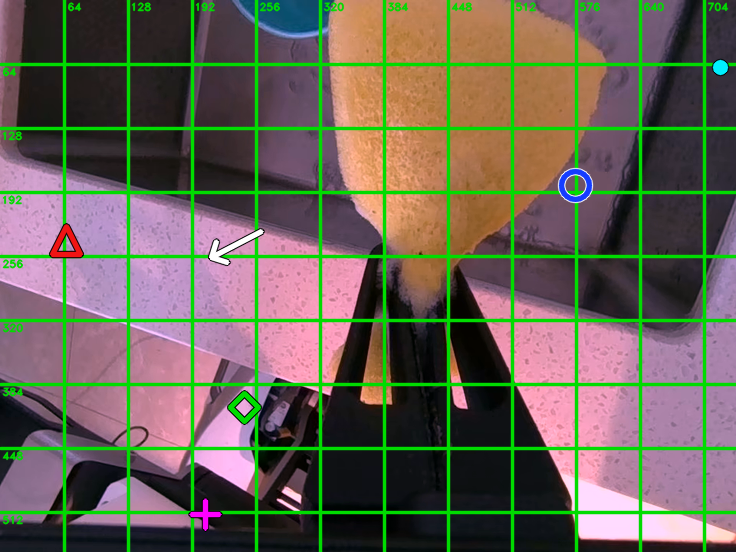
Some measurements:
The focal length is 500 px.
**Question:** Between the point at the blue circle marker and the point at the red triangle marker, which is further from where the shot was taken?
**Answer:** The farther one is the point at the blue circle marker.

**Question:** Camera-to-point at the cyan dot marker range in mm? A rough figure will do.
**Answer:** About 334 millimetres.

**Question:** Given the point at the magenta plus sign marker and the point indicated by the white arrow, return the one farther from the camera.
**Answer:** The point at the magenta plus sign marker, by depth.

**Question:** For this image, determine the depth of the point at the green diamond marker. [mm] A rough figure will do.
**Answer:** Maybe 1116 millimetres.

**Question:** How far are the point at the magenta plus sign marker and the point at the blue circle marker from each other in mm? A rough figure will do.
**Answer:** Estimated: 462 millimetres.

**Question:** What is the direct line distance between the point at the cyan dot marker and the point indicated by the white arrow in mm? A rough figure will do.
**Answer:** Roughly 372 millimetres in a straight line.

